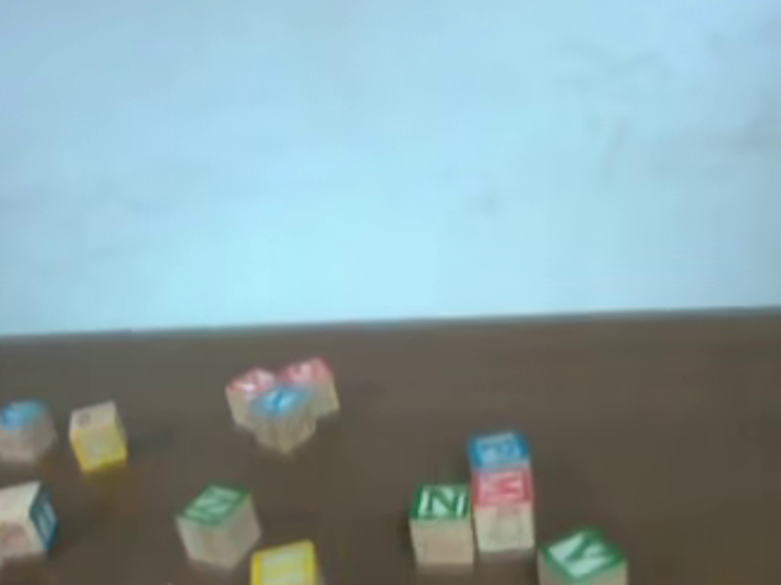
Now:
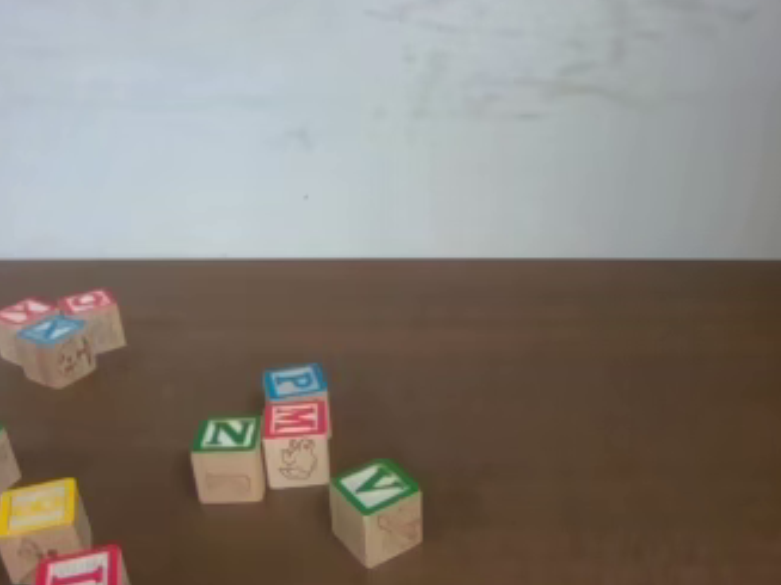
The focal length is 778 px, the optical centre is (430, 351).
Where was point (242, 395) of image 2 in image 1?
[449, 458]
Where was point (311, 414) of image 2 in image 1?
[516, 482]
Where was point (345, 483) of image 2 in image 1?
[553, 552]
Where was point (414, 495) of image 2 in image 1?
[619, 565]
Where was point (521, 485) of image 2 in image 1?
[724, 554]
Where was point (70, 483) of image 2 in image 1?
[308, 546]
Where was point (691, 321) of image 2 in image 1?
out of view
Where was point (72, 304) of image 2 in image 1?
[294, 373]
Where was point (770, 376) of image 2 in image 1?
out of view
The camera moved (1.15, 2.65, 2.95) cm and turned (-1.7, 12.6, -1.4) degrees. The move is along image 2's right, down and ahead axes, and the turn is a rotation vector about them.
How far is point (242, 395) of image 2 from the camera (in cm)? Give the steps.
In image 1: (449, 458)
Lens distortion: small
With the camera's turn undone = (449, 458) rotated by (1.7, -12.6, 1.4) degrees = (274, 435)
Shift in y = 435 - 395 = 40 px
Pixels from centre = 435 - 351 = 84 px
Depth = (focal length · move down - pixels from centre · move ahead) / shift = (778 · 2.65 - 84 · 2.95) / 40 = (2061.7 - 247.8) / 40 = 1813.9 / 40 = 45.3 cm
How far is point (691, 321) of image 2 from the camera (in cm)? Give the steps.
In image 1: out of view, so can't triangulate
Estimated depth ≈ 53.9 cm
